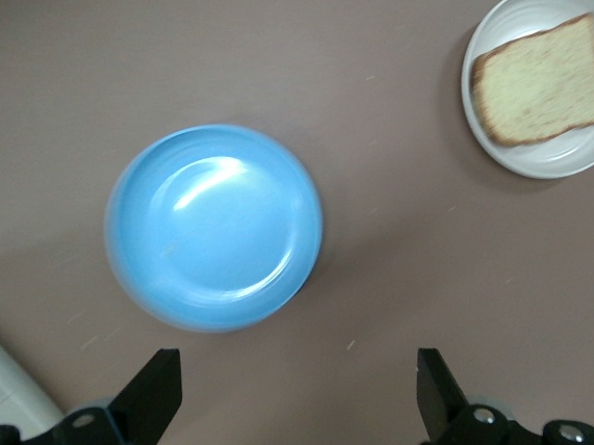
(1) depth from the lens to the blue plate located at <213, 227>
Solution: 40.7 cm from the camera.
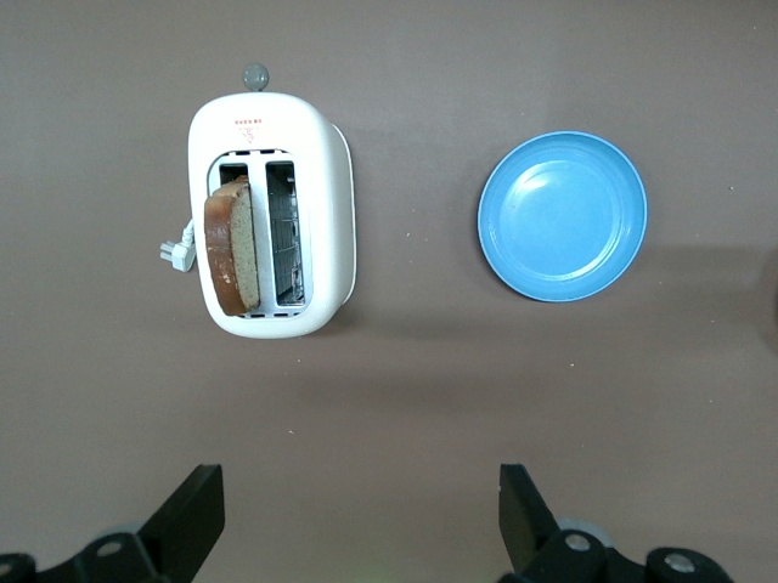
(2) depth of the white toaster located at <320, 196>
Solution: 41.8 cm from the camera.
